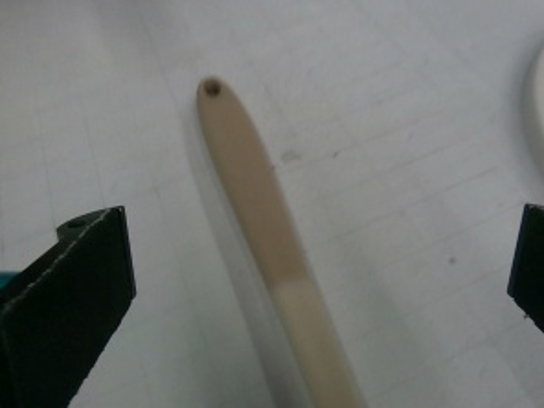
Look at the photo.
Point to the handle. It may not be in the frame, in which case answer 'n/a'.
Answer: (x=256, y=168)
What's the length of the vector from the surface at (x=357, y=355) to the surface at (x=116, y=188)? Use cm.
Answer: 13.0
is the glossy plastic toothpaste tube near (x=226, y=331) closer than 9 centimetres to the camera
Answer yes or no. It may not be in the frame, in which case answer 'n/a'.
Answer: n/a
